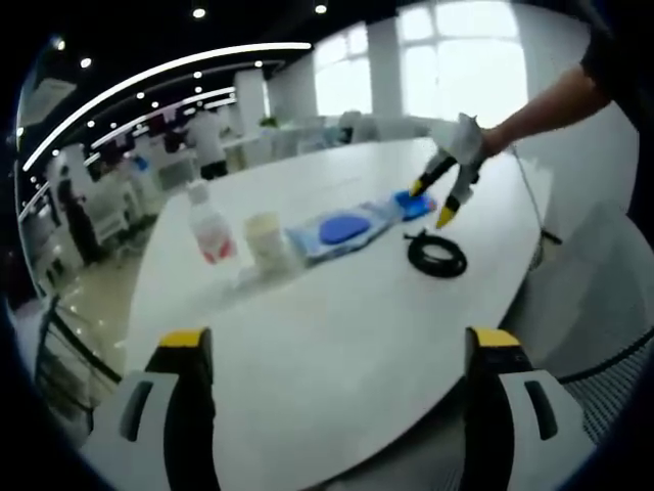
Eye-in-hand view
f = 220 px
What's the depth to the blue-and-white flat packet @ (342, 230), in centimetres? About 43.2 centimetres from the camera.
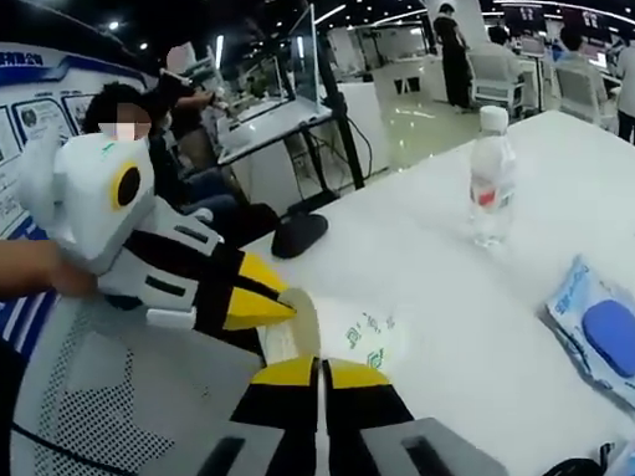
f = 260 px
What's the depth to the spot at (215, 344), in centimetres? About 23.9 centimetres from the camera.
